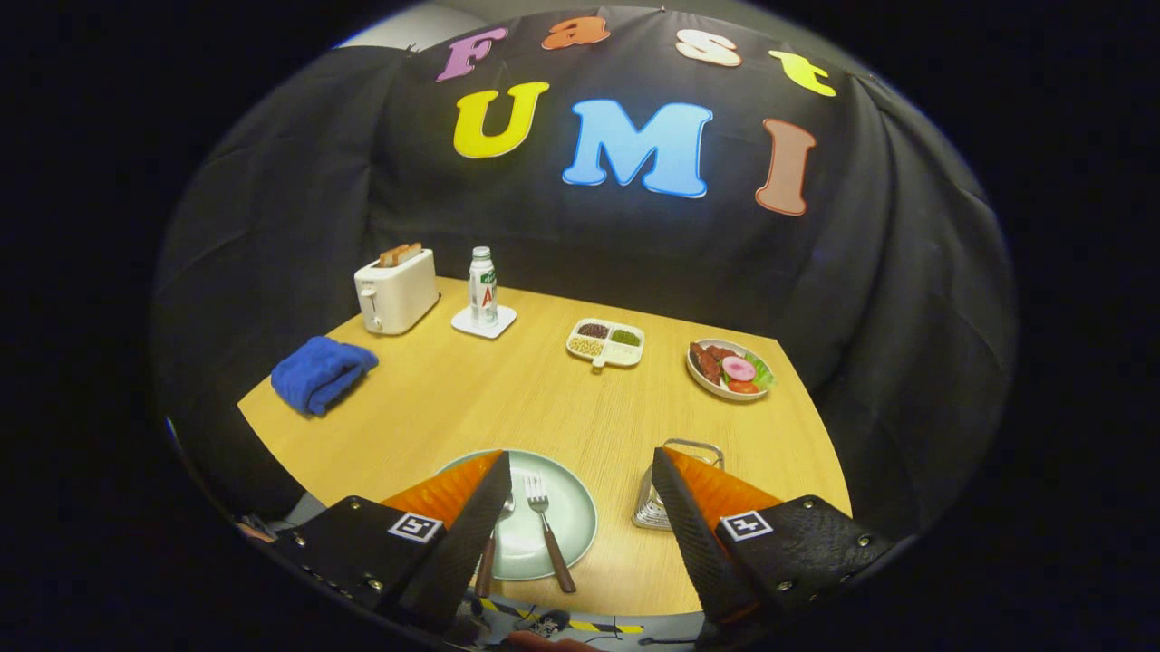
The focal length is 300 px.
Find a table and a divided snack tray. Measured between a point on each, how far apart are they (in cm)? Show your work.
Table: pixel (507, 407), depth ≈ 42.5 cm
Divided snack tray: pixel (606, 342), depth ≈ 58.9 cm
Offset across the image ≈ 19.3 cm
Depth offset = 58.9 - 42.5 = 16.4 cm
Distance = sqrt(offset across the image^2 + depth offset^2) = sqrt(19.3^2 + 16.4^2) = 25.3 cm
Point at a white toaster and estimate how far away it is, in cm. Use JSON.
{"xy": [395, 290], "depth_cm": 51.2}
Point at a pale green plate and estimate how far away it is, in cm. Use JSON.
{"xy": [571, 516], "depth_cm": 26.7}
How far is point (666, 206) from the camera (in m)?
0.562
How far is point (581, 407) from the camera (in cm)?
43.8
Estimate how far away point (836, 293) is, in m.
0.517
